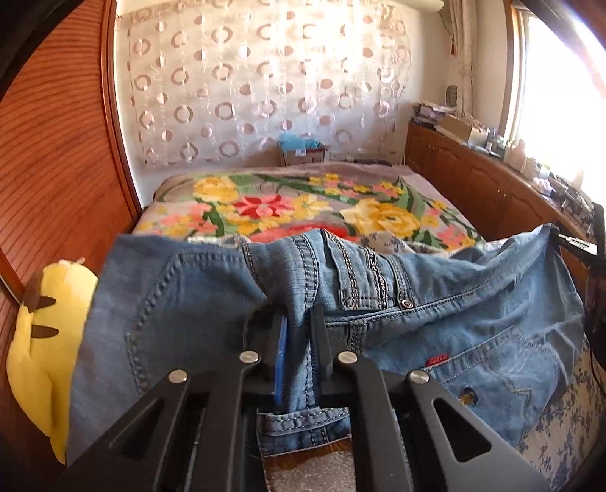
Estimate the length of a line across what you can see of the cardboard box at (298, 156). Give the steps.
Real span ≈ 32.9 cm
Endpoints: (280, 158), (325, 154)
Span in pixels = √((325 - 280)² + (158 - 154)²) = 45 px
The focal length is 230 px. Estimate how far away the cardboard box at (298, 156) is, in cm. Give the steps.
Distance from the camera = focal length × real span / span in pixels = 230 × 32.9 / 45 = 168.2 cm
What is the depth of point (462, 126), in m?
1.193
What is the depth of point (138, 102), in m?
1.149
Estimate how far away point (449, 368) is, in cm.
13.3
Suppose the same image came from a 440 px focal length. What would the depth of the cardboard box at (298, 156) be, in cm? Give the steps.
Distance from the camera = focal length × real span / span in pixels = 440 × 32.9 / 45 = 321.7 cm
